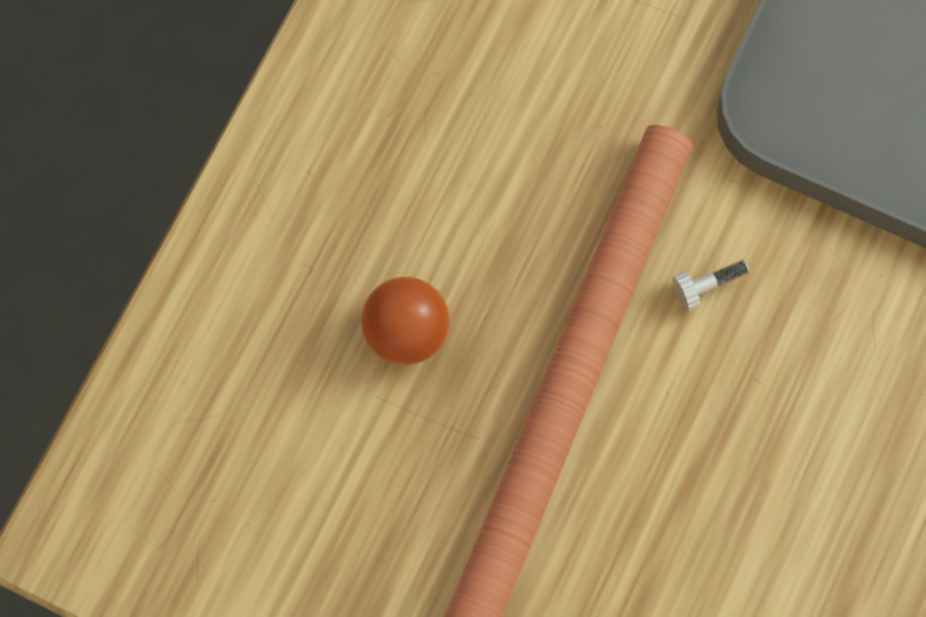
Input: Find the depth of the bolt at pixel 704,283.
Output: Roughly 102.2 cm from the viewpoint.
Input: How far is the ball at pixel 405,320 from me, looking through this camera?
Output: That's 98.6 cm.
Input: What distance is the spot at pixel 488,124 from the camera at?
Output: About 105.9 cm.
